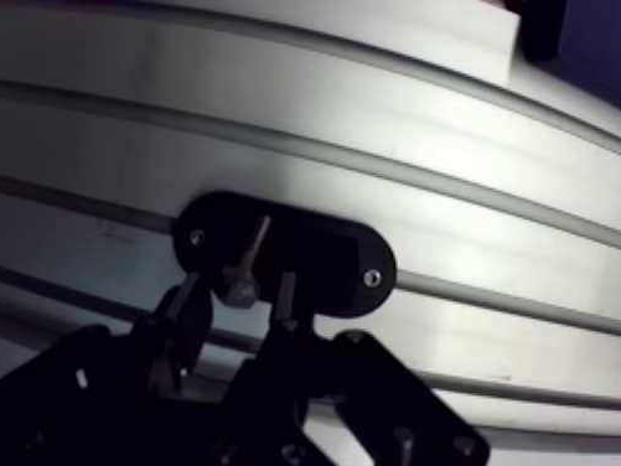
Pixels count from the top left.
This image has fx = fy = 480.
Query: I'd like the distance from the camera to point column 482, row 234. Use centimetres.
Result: Approximately 22.3 centimetres.
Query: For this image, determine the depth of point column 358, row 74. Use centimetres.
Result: Depth: 20.9 centimetres.
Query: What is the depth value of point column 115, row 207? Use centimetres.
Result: Somewhere near 22.4 centimetres.
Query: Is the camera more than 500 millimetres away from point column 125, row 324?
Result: no
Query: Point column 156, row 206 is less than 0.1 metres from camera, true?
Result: no
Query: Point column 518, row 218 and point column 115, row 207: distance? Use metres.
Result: ~0.201 metres
